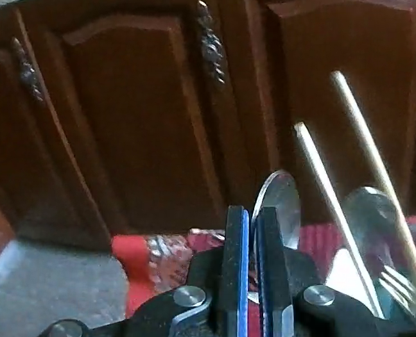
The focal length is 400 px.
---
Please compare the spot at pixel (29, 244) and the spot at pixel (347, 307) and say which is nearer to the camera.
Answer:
the spot at pixel (347, 307)
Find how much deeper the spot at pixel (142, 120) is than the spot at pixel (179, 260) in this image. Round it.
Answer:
approx. 0.42 meters
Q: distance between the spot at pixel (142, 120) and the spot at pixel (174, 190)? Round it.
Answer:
approx. 0.18 meters
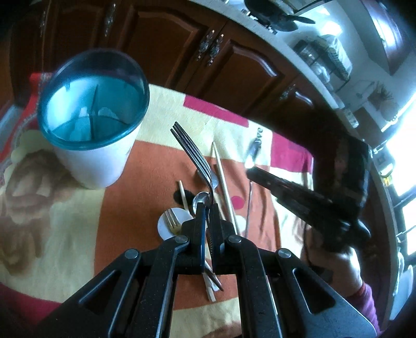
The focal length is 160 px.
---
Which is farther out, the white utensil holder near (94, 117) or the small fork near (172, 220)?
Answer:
the small fork
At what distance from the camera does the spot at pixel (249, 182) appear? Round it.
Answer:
approx. 0.33 meters
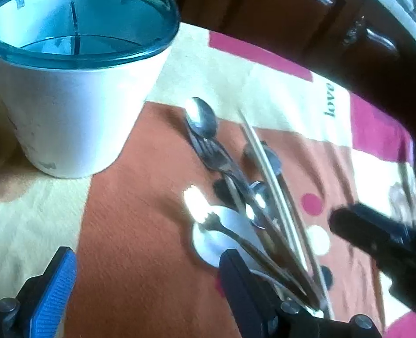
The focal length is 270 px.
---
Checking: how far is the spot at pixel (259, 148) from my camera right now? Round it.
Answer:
approx. 0.27 meters
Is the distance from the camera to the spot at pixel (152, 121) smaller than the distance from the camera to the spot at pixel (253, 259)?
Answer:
no
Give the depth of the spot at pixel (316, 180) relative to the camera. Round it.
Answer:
approx. 0.30 meters
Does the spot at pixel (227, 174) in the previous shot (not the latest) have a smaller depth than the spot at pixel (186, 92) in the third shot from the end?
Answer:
yes
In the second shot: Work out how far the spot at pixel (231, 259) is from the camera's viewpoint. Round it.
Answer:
approx. 0.07 meters
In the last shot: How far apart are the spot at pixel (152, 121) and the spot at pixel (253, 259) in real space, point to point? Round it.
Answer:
approx. 0.15 meters
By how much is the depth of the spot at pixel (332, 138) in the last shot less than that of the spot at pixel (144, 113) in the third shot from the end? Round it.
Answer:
0.40 meters
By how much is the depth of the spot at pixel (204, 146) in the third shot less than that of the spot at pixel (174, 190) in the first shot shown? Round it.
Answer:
0.61 meters
